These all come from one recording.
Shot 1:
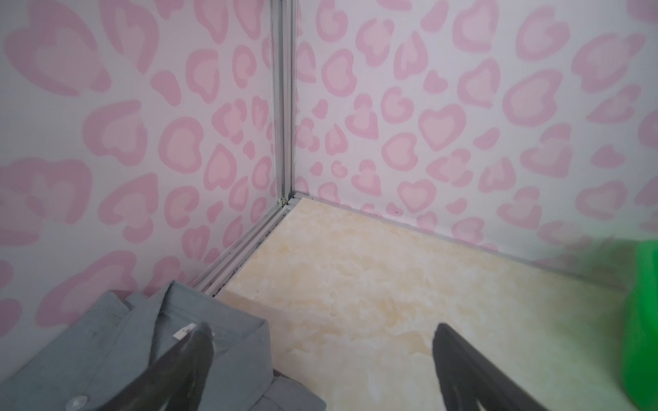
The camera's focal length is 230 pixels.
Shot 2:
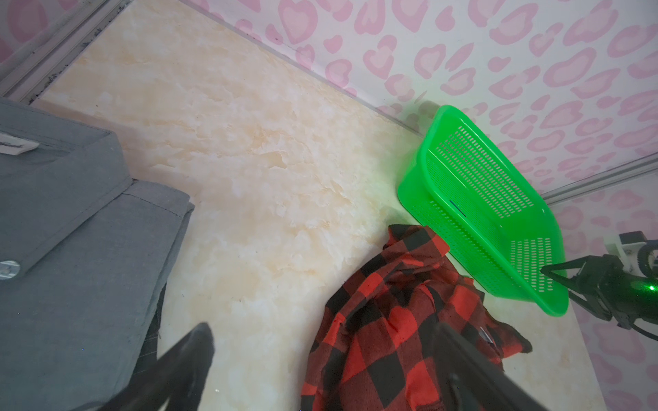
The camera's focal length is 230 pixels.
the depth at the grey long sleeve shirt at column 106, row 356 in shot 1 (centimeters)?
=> approximately 21.0 cm
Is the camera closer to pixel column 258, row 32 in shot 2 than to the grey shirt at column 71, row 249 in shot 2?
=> no
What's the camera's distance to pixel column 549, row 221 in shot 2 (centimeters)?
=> approximately 52.1 cm
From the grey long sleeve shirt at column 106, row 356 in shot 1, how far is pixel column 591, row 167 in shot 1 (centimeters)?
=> approximately 64.9 cm
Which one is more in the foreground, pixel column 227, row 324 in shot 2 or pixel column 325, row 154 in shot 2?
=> pixel column 227, row 324 in shot 2
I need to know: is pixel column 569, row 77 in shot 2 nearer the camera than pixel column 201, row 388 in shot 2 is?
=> no
